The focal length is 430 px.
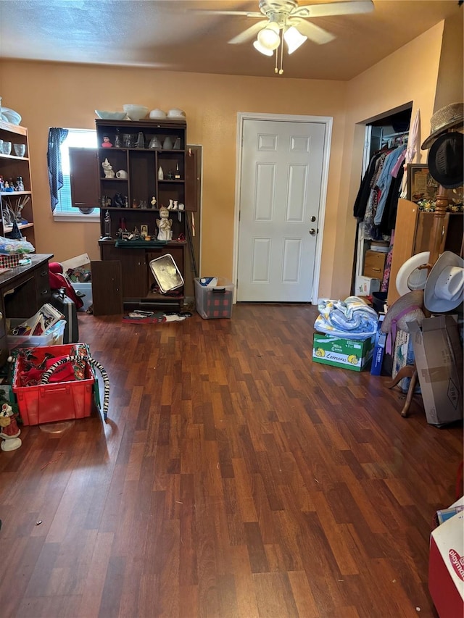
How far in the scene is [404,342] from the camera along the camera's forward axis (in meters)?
3.11

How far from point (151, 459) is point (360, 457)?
3.66 ft

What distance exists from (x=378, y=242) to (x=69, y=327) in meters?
3.34

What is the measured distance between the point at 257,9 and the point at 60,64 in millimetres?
2570

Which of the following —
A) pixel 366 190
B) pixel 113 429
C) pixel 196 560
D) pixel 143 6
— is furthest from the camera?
pixel 366 190

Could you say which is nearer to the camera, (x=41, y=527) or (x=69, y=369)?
(x=41, y=527)

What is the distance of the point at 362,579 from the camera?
5.28 ft

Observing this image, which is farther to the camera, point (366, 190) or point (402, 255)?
point (366, 190)

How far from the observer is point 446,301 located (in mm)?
2629

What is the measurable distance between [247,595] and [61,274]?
377cm

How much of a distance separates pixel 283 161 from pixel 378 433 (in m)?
3.51

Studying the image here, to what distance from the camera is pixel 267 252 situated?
5.31 meters

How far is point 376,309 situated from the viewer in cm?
389

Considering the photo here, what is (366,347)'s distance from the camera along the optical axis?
3455mm

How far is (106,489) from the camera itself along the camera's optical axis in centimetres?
203

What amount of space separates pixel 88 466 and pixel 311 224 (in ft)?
13.0

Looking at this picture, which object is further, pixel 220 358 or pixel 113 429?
pixel 220 358

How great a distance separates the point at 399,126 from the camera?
4637 mm

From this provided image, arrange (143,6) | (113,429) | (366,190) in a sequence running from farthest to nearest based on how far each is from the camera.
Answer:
1. (366,190)
2. (143,6)
3. (113,429)

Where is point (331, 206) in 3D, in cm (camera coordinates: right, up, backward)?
(119, 123, -521)

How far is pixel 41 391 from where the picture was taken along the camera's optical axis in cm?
247

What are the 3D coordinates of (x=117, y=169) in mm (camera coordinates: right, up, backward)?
(-1280, 1551, -4840)

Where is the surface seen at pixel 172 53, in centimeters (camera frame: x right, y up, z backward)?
(-55, 237, -402)
